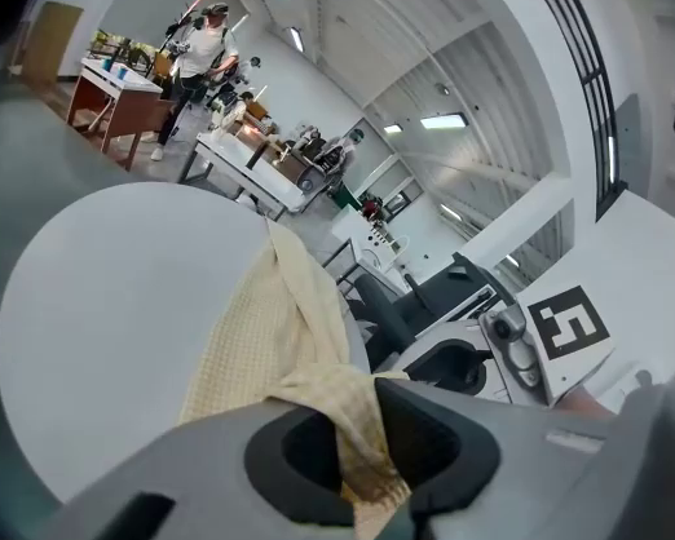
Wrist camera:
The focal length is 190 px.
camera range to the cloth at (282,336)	0.23 m
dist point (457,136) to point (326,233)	2.93 m
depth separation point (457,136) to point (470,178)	0.68 m
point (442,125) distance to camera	2.24 m
